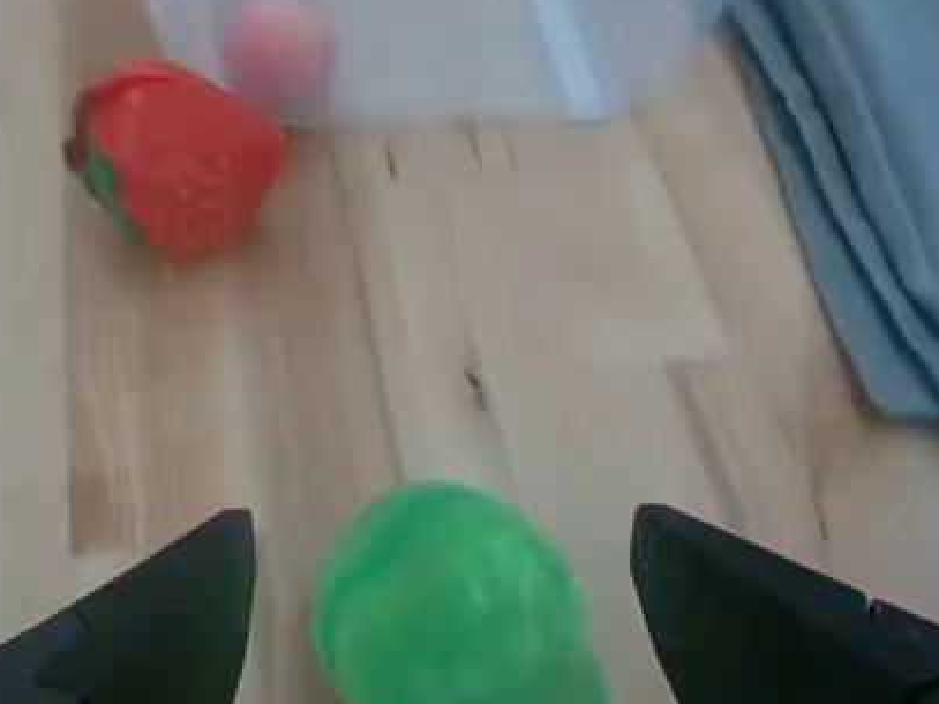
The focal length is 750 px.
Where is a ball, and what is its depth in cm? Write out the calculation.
Location: (453, 622)
Edge pixels: (323, 670), (579, 591)
Apparent size = √((579 − 323)² + (670 − 591)²) = 268 px
Real size ≈ 5.0 cm
Distance from the camera = focal length × real size ÷ apparent size = 750 × 5.0 ÷ 268 = 14.0 cm
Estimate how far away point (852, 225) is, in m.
0.22
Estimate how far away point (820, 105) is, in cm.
23.7
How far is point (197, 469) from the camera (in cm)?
18.0
